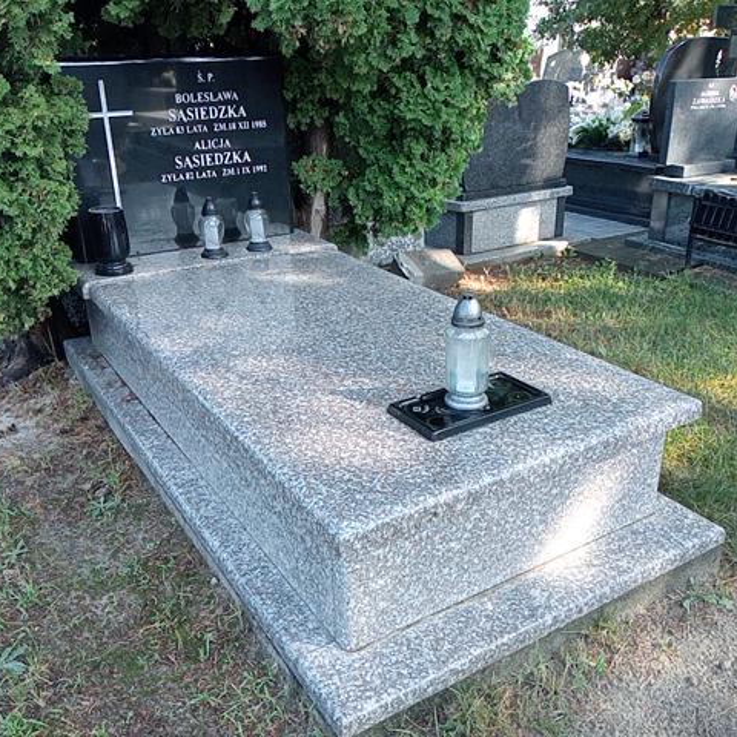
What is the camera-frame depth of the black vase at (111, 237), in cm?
298.8
